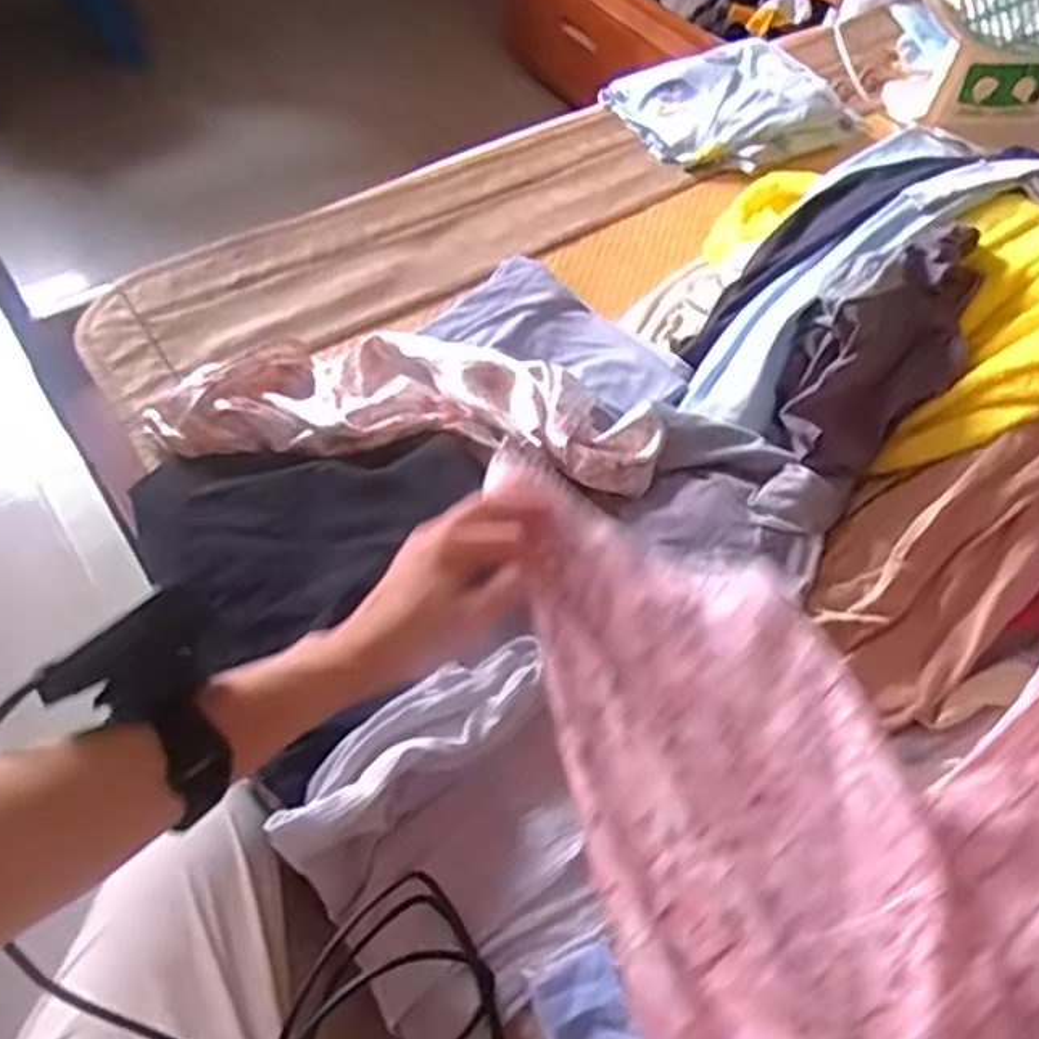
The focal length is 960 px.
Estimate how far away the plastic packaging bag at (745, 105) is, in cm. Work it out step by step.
Edge pixels: (599, 94), (859, 130)
Physical span ~ 30.3 cm
Span in the image = sqrt((859 - 599)**2 + (130 - 94)**2) = 262 px
Depth = focal length * physical span / span in the image = 960 * 30.3 / 262 = 111.0 cm
